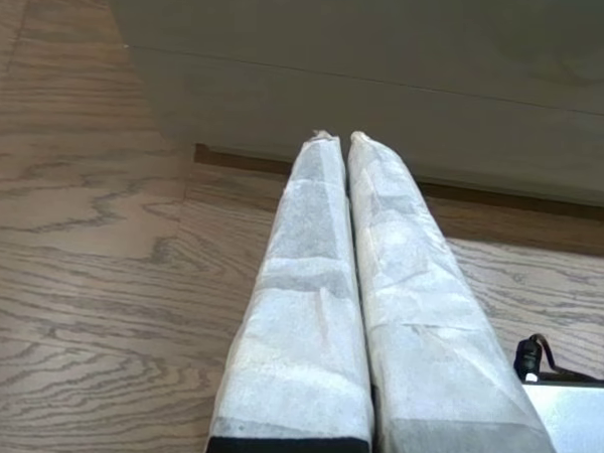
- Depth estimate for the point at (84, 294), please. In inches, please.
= 35.0
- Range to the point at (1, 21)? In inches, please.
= 38.6
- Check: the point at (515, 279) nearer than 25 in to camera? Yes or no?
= No.
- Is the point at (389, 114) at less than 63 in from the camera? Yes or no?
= Yes.
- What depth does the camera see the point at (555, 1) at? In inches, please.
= 18.0
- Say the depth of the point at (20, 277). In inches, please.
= 35.0
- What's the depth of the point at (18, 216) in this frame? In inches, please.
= 35.8
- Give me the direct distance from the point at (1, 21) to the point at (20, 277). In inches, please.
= 15.8
